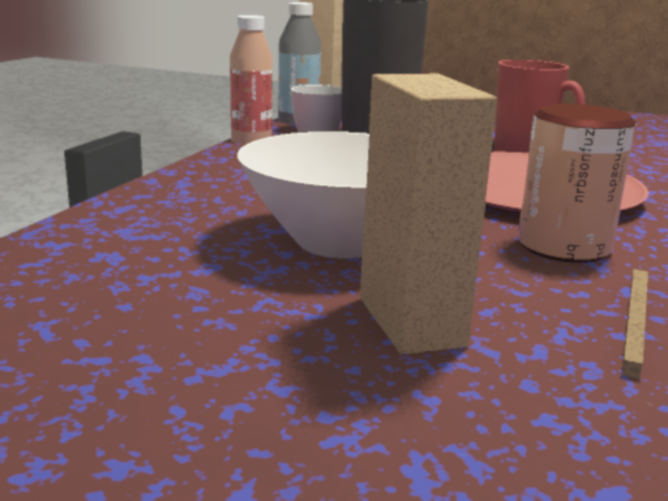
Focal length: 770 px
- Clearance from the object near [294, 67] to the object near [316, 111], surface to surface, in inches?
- Approximately 0.7 in
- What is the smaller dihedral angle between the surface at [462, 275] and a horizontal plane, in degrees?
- Approximately 90 deg
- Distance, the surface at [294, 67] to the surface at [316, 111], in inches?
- Approximately 3.7 in
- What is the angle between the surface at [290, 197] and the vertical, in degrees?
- Approximately 29 deg
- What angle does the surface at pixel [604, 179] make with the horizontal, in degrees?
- Approximately 90 deg
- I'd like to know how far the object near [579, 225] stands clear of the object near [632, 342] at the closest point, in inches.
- Approximately 1.4 in
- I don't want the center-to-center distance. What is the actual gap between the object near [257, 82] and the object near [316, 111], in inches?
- Approximately 1.3 in
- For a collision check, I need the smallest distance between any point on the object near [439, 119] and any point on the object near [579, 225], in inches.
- Approximately 4.9 in
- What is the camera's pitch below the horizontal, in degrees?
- Approximately 21 deg
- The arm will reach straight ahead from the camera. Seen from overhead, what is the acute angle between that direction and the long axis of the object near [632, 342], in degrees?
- Approximately 21 deg
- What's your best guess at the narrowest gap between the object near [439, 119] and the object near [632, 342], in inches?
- Approximately 3.4 in
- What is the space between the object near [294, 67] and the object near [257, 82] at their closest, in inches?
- Approximately 3.1 in
